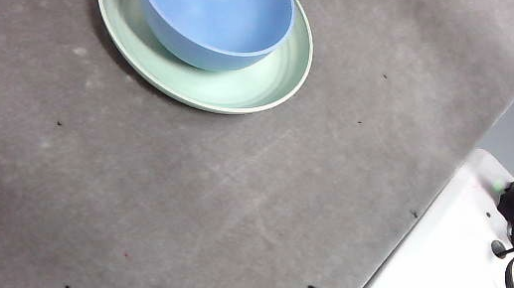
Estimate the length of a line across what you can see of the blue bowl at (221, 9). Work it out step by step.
Actual size ~ 13.2 cm
Opposite edges: (144, 12), (293, 12)
Size in the image = 293 - 144 = 149 px
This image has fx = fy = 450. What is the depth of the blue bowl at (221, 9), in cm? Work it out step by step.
Distance from the camera = focal length * actual size / size in the image = 450 * 13.2 / 149 = 39.9 cm
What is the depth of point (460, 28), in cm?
59.5
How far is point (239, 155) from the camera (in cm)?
38.8
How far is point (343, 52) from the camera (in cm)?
49.0
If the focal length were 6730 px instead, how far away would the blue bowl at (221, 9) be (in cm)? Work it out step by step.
Distance from the camera = focal length * actual size / size in the image = 6730 * 13.2 / 149 = 596.2 cm
